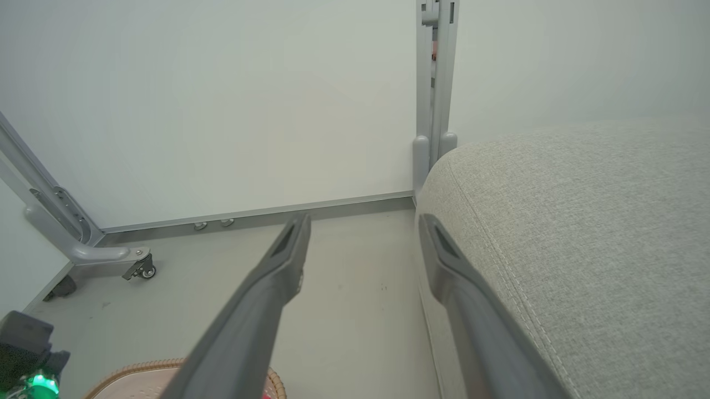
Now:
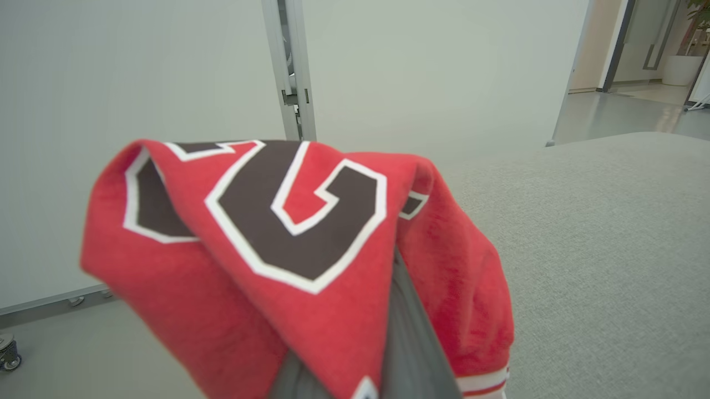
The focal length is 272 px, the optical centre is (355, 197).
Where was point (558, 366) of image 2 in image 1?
out of view
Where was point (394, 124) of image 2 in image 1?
[563, 57]
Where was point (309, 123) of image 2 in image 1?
[448, 54]
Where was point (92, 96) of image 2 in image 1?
[218, 19]
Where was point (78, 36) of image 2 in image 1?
out of view
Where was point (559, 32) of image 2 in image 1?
out of view
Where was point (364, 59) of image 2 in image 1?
out of view
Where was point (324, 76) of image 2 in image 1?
out of view
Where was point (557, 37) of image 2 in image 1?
out of view
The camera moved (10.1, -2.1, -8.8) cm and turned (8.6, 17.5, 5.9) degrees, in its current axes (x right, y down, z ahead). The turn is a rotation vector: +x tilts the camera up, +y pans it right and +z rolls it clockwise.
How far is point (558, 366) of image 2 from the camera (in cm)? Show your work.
Match in image 1: out of view, so can't triangulate
Depth by eye ~ 19.6 cm
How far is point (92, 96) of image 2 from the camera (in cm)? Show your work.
Match in image 1: (218, 19)
Lens distortion: too large to triangulate
Depth by eye ~ 50.8 cm
